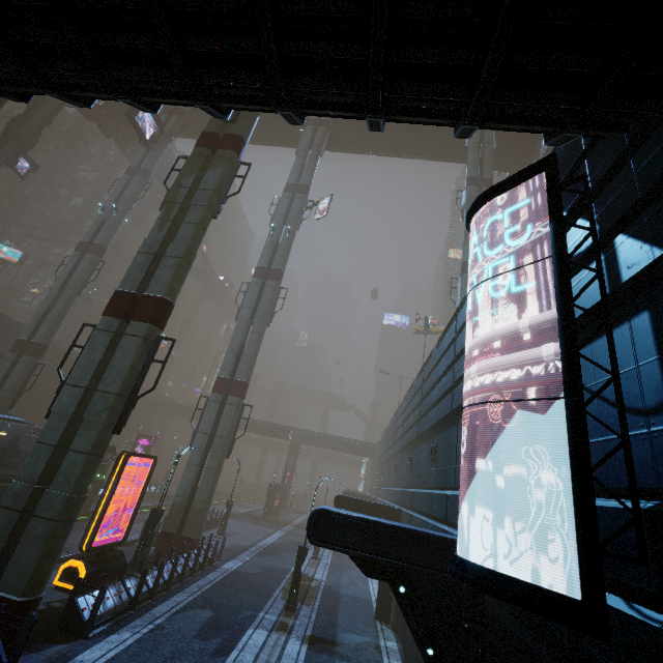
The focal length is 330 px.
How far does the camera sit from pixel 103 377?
10.8 m

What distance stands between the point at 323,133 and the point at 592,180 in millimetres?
31964

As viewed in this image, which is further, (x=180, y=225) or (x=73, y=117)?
(x=73, y=117)

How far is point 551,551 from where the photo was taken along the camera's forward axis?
15.0 ft

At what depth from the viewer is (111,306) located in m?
11.9

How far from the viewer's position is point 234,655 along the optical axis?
1042 centimetres

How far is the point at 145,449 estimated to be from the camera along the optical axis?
1470 inches

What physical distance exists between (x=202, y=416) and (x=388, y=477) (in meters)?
16.4

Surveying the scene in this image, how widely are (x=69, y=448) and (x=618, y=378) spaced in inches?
516

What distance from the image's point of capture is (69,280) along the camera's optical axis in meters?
26.0

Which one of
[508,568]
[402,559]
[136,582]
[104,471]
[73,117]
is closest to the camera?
[508,568]

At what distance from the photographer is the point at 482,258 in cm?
2484

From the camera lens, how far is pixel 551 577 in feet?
14.8

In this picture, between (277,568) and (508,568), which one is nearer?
(508,568)

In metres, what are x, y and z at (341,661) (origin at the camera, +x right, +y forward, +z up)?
(0.34, 11.46, -11.41)

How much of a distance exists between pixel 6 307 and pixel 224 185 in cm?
5880

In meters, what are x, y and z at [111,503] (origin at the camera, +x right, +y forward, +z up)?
(-20.47, 30.83, -16.04)

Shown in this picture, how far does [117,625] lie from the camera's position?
1063 centimetres

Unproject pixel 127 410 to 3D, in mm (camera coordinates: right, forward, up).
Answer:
(-6539, 10648, -2546)

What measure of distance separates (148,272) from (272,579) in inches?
683

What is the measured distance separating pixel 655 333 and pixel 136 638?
1488cm

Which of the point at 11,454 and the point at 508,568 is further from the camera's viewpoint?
the point at 11,454

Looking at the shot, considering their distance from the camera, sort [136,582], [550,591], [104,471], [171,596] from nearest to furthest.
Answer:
[550,591] < [136,582] < [171,596] < [104,471]
